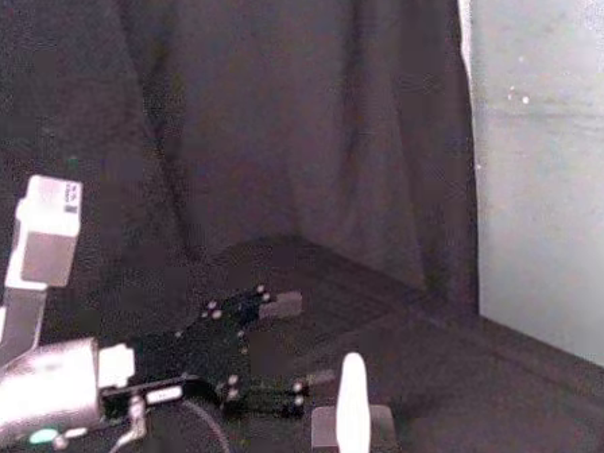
In terms of distance to the camera, between the spot at <154, 136> and the spot at <298, 426> the larger belongs to the spot at <154, 136>.
The spot at <37, 227> has a depth from the camera of 247 mm.
The spot at <353, 55> appears at a camera distance of 811 mm.
From the lens, the spot at <57, 336> is about 691 mm away.
The z-distance from the camera to the spot at <533, 397> is 448 mm.
The spot at <564, 88> has a depth from the camera of 723 mm.
The distance of the spot at <564, 88> from the spot at <298, 426> is about 581 mm.
